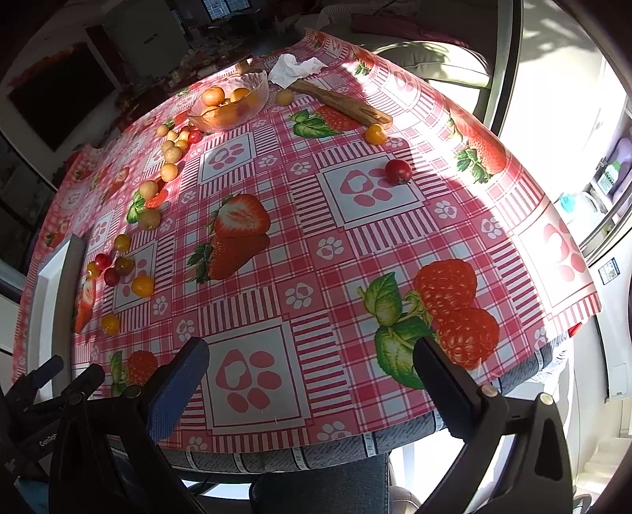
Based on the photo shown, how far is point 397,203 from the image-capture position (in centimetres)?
17.8

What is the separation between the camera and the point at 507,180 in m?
0.13

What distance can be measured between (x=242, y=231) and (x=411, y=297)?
141 mm

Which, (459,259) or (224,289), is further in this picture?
(224,289)

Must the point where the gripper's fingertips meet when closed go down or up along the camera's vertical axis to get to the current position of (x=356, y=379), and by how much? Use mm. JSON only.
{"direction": "down", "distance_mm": 28}

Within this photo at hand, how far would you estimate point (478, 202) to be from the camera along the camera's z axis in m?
0.16

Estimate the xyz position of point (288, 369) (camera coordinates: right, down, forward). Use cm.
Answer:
(-1.3, 6.2, 14.3)

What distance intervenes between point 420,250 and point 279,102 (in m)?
0.28

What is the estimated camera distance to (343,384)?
5.19 inches

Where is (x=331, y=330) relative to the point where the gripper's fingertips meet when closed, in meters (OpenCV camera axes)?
(0.013, 0.001, 0.019)

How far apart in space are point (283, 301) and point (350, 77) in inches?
13.69

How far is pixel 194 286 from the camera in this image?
187mm

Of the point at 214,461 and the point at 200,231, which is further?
the point at 200,231

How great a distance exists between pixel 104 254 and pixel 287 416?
11.32 inches

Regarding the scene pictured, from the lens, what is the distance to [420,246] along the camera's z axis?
158 mm

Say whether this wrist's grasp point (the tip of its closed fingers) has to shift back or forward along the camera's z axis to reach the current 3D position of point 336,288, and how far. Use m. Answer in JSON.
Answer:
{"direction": "forward", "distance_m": 0.031}

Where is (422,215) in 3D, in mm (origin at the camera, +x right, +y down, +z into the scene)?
(86, -42, 168)

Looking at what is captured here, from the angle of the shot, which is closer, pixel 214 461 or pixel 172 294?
pixel 214 461

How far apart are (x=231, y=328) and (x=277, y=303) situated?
0.126 ft

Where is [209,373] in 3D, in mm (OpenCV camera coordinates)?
(-71, 73, 153)

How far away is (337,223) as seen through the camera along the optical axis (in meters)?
0.18

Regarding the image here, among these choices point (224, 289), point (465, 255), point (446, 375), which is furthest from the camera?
point (224, 289)

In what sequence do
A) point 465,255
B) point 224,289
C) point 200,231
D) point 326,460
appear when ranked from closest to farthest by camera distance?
point 326,460
point 465,255
point 224,289
point 200,231

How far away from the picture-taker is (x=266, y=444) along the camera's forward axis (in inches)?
4.79

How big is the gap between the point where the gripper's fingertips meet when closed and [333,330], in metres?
0.02

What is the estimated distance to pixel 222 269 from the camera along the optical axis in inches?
7.35

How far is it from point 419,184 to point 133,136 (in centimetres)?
67.4
